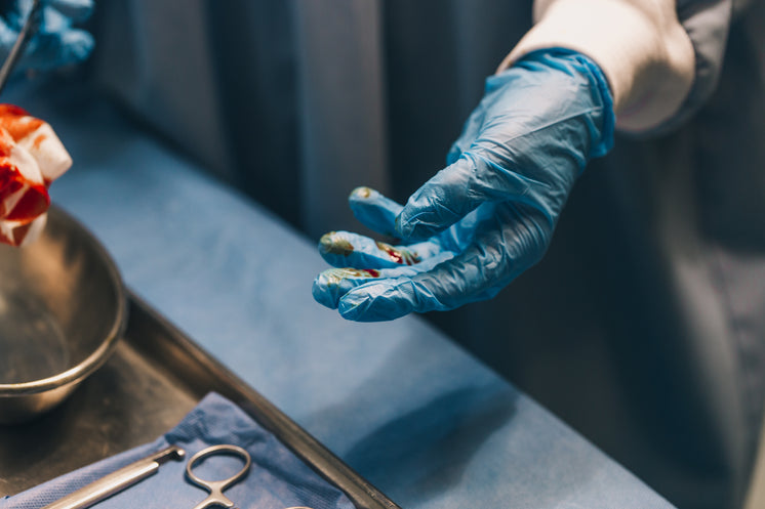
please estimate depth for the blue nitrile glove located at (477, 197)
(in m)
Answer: 0.546
